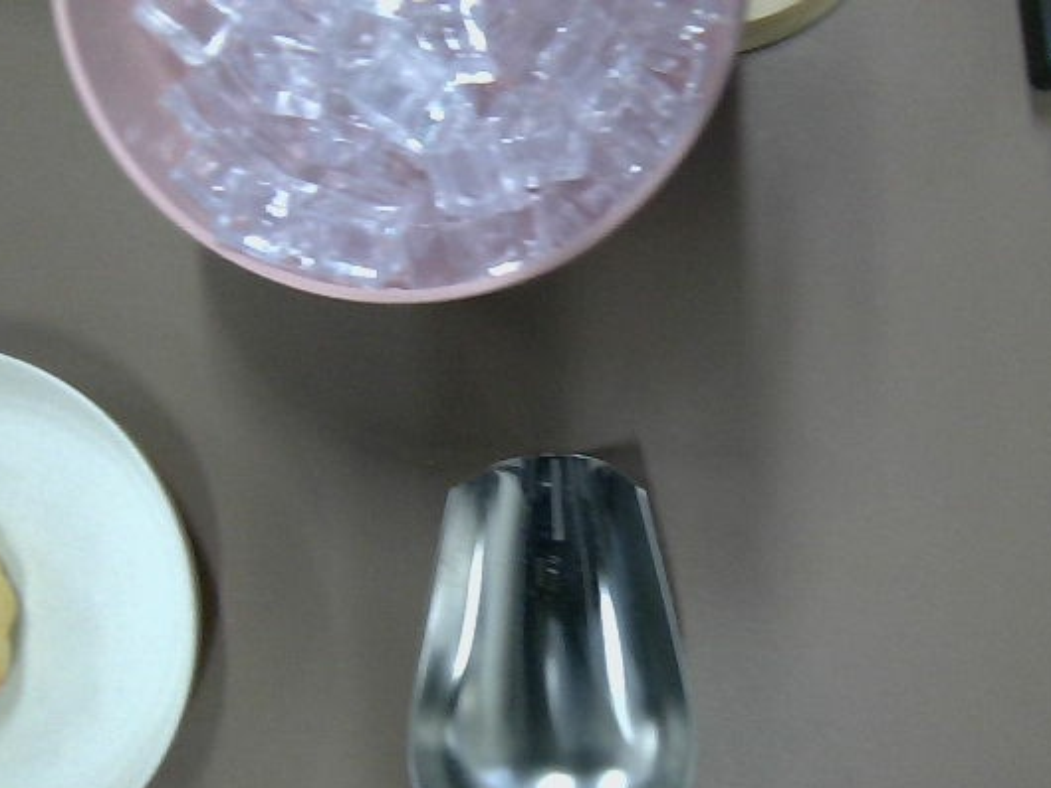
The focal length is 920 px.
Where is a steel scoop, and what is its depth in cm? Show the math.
Location: (550, 675)
Opposite edges: (413, 703), (689, 703)
Size in the image = 689 − 413 = 276 px
Physical size ≈ 9.7 cm
Depth = focal length × physical size ÷ size in the image = 920 × 9.7 ÷ 276 = 32.3 cm
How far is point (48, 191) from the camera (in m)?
0.358
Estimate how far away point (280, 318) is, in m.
0.350
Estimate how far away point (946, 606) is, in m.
0.328
